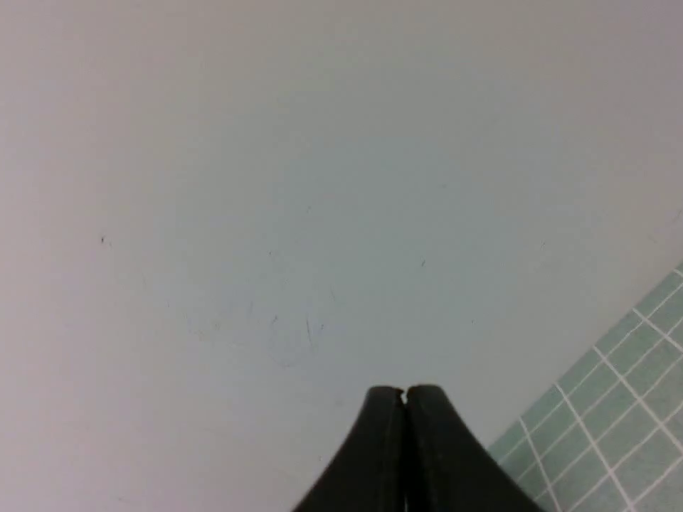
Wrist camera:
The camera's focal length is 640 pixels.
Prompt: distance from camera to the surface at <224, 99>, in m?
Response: 0.547 m or so.

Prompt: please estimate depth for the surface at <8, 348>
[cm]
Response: Its depth is about 61.3 cm.

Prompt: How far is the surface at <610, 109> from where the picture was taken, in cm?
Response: Looks like 52.8 cm.

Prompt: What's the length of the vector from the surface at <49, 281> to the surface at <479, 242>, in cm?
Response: Just about 38.4 cm.

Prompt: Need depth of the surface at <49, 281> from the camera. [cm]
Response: It's about 59.5 cm away.

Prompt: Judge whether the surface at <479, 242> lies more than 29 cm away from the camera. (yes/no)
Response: Yes.

